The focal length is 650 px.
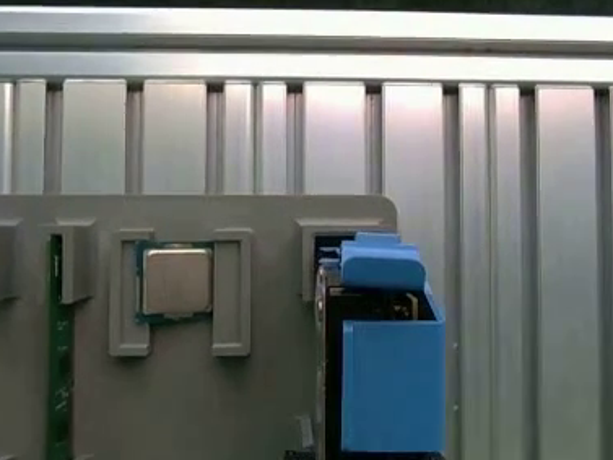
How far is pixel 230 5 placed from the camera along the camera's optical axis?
3.708 feet

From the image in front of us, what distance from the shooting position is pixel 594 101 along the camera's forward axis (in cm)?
32.4

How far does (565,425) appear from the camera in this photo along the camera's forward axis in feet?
1.056

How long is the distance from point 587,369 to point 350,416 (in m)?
0.244

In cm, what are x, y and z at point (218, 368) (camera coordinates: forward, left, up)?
(31.0, 4.1, -6.5)

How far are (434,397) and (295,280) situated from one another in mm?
191

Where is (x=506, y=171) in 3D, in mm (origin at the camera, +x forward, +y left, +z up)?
(322, -102, 30)

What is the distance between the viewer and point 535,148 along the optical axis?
1.056 ft

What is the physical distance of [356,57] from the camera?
31.8 cm

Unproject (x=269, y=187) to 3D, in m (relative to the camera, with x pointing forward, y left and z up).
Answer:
(0.317, 0.018, 0.021)

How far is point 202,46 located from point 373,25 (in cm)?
8.7

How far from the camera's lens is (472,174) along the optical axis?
32.2 centimetres

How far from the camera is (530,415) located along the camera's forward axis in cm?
32.2

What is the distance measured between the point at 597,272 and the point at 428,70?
134 millimetres

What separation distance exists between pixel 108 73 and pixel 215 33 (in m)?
0.056

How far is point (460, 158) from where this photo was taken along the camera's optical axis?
32.0 centimetres

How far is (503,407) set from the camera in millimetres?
321

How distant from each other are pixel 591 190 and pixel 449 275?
8.5 cm
